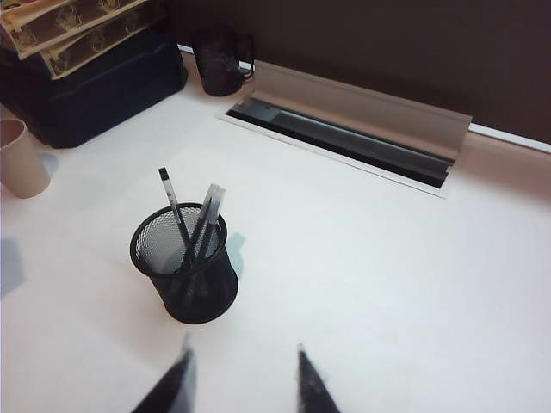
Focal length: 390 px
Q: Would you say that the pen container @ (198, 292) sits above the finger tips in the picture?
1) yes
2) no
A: 1)
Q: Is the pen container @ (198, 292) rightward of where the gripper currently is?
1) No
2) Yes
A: 1)
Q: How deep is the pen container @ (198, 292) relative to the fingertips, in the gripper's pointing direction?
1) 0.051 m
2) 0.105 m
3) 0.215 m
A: 3)
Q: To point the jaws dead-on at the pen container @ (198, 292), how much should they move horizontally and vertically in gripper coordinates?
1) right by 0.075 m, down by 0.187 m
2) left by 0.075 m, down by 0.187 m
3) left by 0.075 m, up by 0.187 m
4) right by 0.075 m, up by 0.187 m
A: 2)
